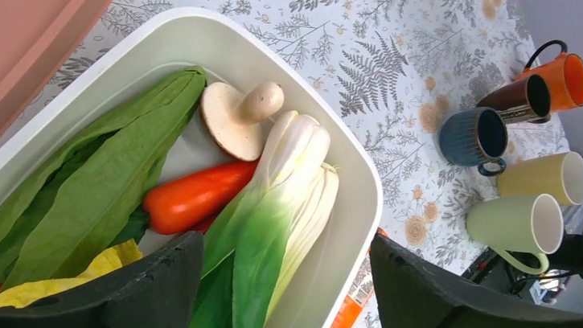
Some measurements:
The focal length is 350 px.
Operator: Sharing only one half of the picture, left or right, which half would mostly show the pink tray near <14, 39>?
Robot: Left.
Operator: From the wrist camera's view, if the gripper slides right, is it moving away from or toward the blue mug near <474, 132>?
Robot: Toward.
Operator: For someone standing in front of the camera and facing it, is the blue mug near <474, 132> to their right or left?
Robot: Left.
